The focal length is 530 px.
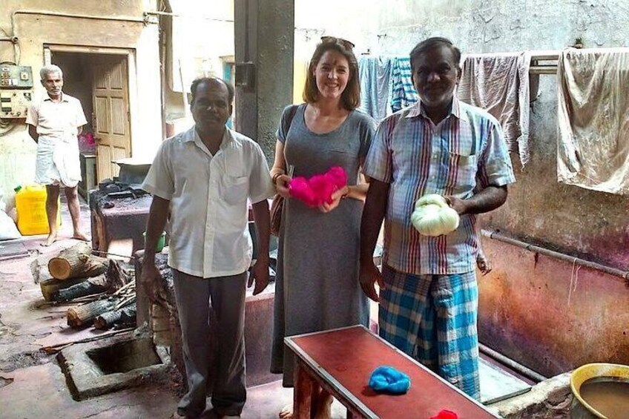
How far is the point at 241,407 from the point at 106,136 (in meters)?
8.45

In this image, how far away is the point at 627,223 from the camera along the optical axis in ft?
13.9

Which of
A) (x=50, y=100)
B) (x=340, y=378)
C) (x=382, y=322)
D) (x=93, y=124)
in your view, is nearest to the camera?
(x=340, y=378)

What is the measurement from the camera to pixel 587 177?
4.28 metres

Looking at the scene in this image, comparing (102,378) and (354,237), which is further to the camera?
(102,378)

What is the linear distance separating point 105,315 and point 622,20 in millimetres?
4983

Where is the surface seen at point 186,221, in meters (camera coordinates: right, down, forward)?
(-0.71, 0.07, 2.98)

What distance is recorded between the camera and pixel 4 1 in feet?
26.6

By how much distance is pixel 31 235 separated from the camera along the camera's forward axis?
8031 mm

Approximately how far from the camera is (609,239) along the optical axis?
14.4 ft

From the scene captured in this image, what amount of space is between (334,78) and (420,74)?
517 millimetres

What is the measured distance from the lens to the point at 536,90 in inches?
184

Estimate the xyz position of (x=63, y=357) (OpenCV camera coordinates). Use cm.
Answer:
(-198, 117, 421)

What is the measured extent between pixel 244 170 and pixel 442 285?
1285 millimetres

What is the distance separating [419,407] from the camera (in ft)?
6.51

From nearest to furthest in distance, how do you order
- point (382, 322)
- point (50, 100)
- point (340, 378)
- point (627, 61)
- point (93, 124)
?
point (340, 378) → point (382, 322) → point (627, 61) → point (50, 100) → point (93, 124)

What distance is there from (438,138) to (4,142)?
8.18 meters

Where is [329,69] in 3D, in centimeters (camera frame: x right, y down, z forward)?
(8, -73, 277)

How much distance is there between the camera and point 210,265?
9.84ft

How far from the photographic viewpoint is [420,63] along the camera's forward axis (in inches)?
94.5

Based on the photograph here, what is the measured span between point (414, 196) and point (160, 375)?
2.52 meters

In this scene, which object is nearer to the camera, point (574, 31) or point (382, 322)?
point (382, 322)

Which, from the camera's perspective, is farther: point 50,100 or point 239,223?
point 50,100
